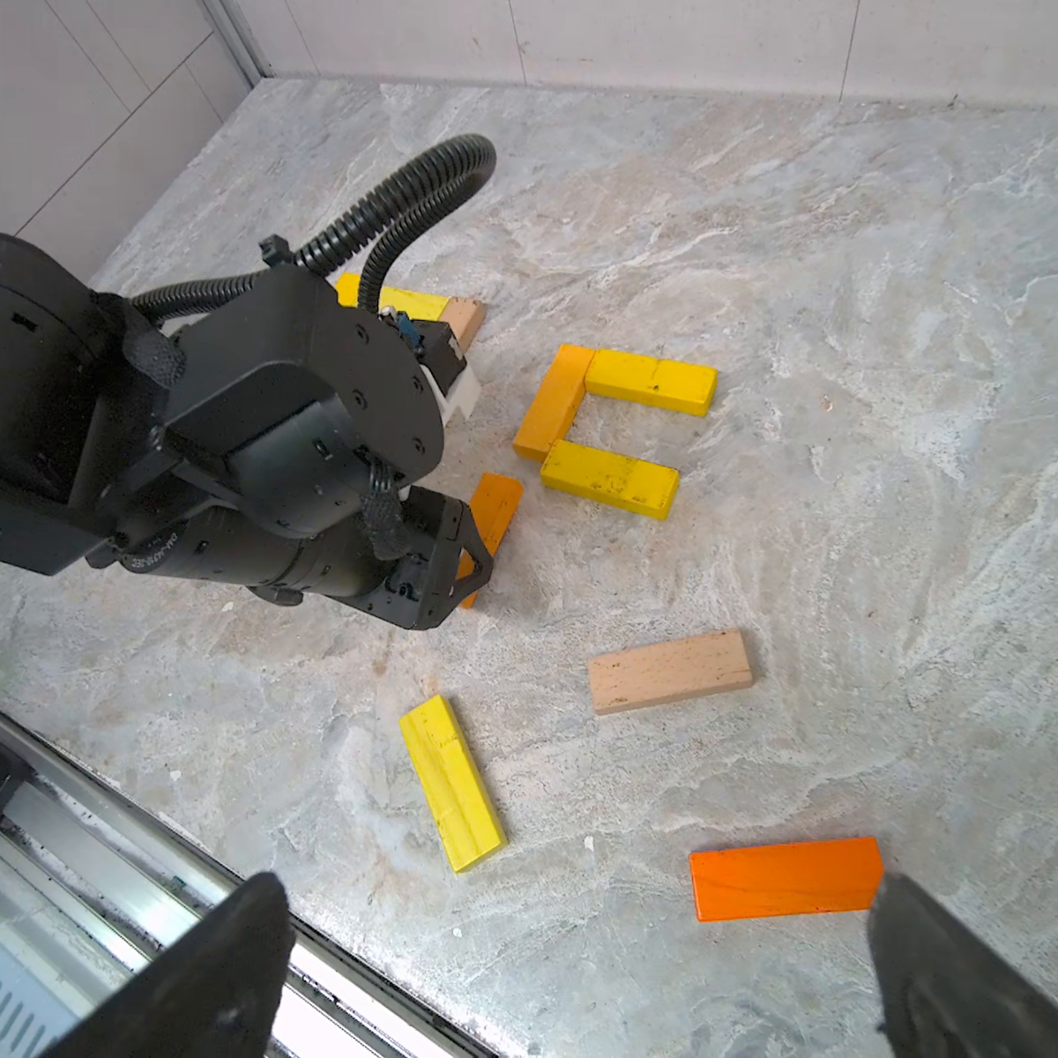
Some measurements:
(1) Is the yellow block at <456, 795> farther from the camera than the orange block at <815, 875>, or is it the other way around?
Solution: The yellow block.
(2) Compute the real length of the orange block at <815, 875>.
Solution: Roughly 89 mm.
